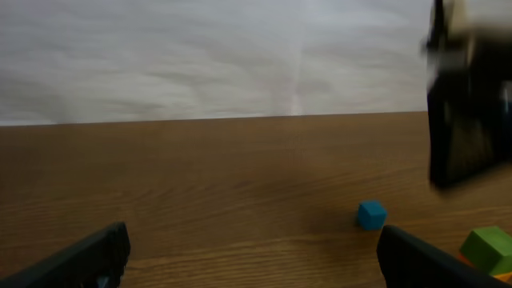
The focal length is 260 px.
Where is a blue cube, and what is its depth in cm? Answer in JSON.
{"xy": [370, 215], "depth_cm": 33.4}
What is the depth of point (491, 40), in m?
0.187
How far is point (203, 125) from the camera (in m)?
0.612
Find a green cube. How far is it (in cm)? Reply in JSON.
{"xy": [488, 245], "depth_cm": 20.9}
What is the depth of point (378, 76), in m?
0.686
